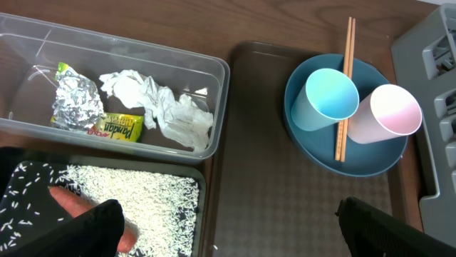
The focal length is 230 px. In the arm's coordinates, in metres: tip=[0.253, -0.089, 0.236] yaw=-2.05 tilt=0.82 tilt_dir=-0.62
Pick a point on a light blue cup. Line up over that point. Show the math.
Light blue cup: pixel (326, 102)
Where the gripper would land: (200, 212)
Offset right in the image ≈ 0.184 m
Offset up in the image ≈ 0.163 m
Image right, in the arm's axes = (cos(yaw), sin(yaw)) = (cos(-2.05), sin(-2.05)) = (-0.461, -0.887)
Image up, in the arm's axes = (-sin(yaw), cos(yaw)) = (0.887, -0.461)
Move = offset right × image right + offset up × image up = 0.184 × (-0.461, -0.887) + 0.163 × (0.887, -0.461) = (0.060, -0.238) m
Goal = tip + move = (0.253, -0.089) + (0.060, -0.238) = (0.313, -0.327) m
Distance to move = √(0.060² + (-0.238)²) = 0.245 m
Lined up already (within 0.02 m)? 0.245 ≥ 0.02, so no
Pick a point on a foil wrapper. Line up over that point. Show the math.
Foil wrapper: pixel (78, 104)
Where the gripper would land: (200, 212)
Offset right in the image ≈ -0.182 m
Offset up in the image ≈ 0.141 m
Image right, in the arm's axes = (cos(yaw), sin(yaw)) = (cos(-2.05), sin(-2.05)) = (-0.461, -0.887)
Image up, in the arm's axes = (-sin(yaw), cos(yaw)) = (0.887, -0.461)
Move = offset right × image right + offset up × image up = -0.182 × (-0.461, -0.887) + 0.141 × (0.887, -0.461) = (0.209, 0.096) m
Goal = tip + move = (0.253, -0.089) + (0.209, 0.096) = (0.462, 0.007) m
Distance to move = √(0.209² + 0.096²) = 0.230 m
Lined up already (within 0.02 m)? 0.230 ≥ 0.02, so no
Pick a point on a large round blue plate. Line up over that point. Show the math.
Large round blue plate: pixel (371, 158)
Where the gripper would land: (200, 212)
Offset right in the image ≈ 0.260 m
Offset up in the image ≈ 0.083 m
Image right, in the arm's axes = (cos(yaw), sin(yaw)) = (cos(-2.05), sin(-2.05)) = (-0.461, -0.887)
Image up, in the arm's axes = (-sin(yaw), cos(yaw)) = (0.887, -0.461)
Move = offset right × image right + offset up × image up = 0.260 × (-0.461, -0.887) + 0.083 × (0.887, -0.461) = (-0.046, -0.269) m
Goal = tip + move = (0.253, -0.089) + (-0.046, -0.269) = (0.207, -0.358) m
Distance to move = √((-0.046)² + (-0.269)²) = 0.273 m
Lined up already (within 0.02 m)? 0.273 ≥ 0.02, so no
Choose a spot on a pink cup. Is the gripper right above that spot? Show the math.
Pink cup: pixel (387, 118)
Where the gripper would land: (200, 212)
Offset right in the image ≈ 0.280 m
Offset up in the image ≈ 0.141 m
Image right, in the arm's axes = (cos(yaw), sin(yaw)) = (cos(-2.05), sin(-2.05)) = (-0.461, -0.887)
Image up, in the arm's axes = (-sin(yaw), cos(yaw)) = (0.887, -0.461)
Move = offset right × image right + offset up × image up = 0.280 × (-0.461, -0.887) + 0.141 × (0.887, -0.461) = (-0.004, -0.313) m
Goal = tip + move = (0.253, -0.089) + (-0.004, -0.313) = (0.249, -0.402) m
Distance to move = √((-0.004)² + (-0.313)²) = 0.313 m
Lined up (within 0.02 m)? 0.313 ≥ 0.02, so no
